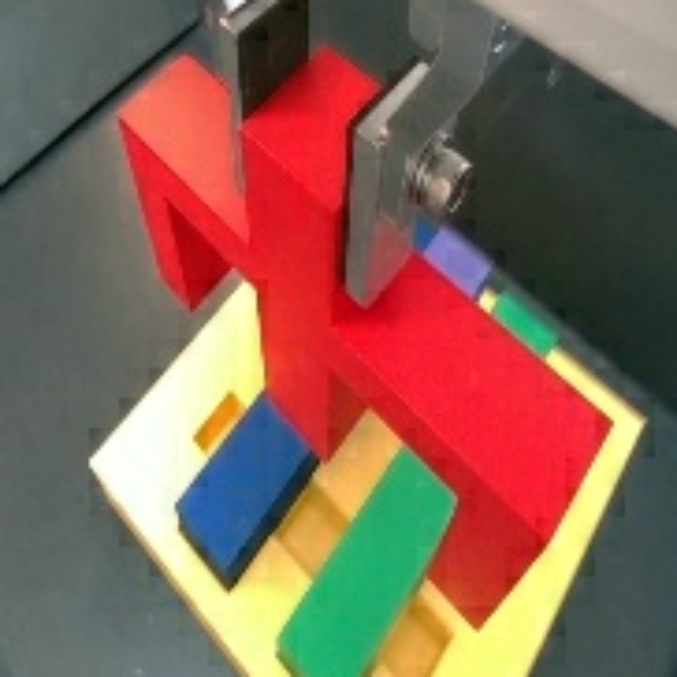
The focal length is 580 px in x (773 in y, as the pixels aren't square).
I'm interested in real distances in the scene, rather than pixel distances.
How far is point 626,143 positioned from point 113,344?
34.1 cm

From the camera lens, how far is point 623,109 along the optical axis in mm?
327

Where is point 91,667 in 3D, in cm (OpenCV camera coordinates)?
(-14.3, 14.3, 32.3)

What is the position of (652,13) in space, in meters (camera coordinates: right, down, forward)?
(0.033, -0.026, 0.064)

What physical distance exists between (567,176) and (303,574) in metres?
0.24

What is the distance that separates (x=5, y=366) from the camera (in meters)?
0.39

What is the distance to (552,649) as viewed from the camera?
1.160 ft

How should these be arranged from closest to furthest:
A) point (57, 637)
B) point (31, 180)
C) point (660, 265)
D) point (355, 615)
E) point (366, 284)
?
point (366, 284) < point (355, 615) < point (57, 637) < point (660, 265) < point (31, 180)

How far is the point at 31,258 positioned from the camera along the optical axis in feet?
1.42

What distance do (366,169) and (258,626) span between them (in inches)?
8.74

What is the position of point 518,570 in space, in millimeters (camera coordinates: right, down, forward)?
(46, 45, 155)

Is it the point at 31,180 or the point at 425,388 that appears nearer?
the point at 425,388

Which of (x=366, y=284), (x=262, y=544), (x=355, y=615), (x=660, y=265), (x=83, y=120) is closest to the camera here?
(x=366, y=284)

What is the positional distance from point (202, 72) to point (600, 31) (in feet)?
0.52

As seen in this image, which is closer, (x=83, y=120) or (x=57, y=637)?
(x=57, y=637)

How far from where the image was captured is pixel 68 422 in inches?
14.99

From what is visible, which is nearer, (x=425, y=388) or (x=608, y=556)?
(x=425, y=388)

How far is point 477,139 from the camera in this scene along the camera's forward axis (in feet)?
1.32

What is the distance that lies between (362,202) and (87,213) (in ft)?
1.28

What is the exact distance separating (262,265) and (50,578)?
262 millimetres

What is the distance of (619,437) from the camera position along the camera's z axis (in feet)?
1.15

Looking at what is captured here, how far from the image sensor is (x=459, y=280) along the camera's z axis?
0.972ft

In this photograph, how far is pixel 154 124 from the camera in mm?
187
